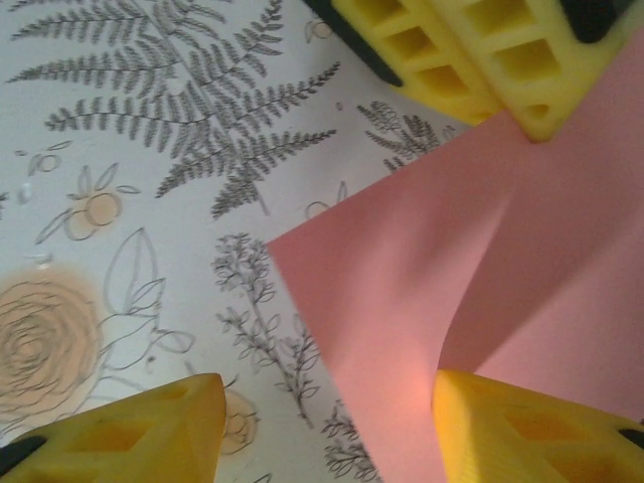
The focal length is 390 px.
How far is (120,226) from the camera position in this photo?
0.120m

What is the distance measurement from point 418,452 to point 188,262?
0.268 feet

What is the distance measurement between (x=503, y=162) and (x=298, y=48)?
0.283 ft

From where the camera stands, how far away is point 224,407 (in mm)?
94

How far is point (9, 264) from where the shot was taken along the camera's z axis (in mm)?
114

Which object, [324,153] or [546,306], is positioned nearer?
[546,306]

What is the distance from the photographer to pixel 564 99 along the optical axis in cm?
7.4

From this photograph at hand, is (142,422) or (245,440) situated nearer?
(142,422)

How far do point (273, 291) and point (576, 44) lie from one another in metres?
0.091

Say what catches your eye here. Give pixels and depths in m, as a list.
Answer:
- tabletop (121, 252): 0.117 m

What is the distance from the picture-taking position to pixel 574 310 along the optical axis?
104 mm

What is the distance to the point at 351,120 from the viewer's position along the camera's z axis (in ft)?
0.446

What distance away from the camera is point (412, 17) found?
0.072 m

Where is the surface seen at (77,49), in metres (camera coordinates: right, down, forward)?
(-0.087, -0.068, 0.137)

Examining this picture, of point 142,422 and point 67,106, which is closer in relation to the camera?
point 142,422

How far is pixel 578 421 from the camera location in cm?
6.6

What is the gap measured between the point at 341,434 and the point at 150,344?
0.059m

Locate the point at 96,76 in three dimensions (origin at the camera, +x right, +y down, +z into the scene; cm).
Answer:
(-7.9, -5.7, 13.4)
